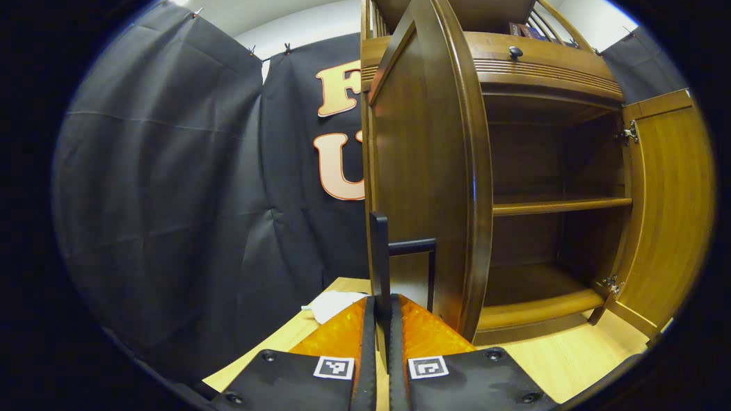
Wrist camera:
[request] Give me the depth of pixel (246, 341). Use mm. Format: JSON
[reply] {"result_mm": 713}
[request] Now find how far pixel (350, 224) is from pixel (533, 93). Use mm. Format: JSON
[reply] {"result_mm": 808}
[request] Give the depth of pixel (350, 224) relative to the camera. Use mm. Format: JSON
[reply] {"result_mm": 913}
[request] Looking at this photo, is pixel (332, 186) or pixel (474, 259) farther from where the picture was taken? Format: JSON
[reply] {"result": "pixel (332, 186)"}
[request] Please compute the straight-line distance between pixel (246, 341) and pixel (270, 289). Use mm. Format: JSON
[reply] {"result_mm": 326}
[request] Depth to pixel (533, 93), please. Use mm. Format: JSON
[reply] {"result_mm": 260}
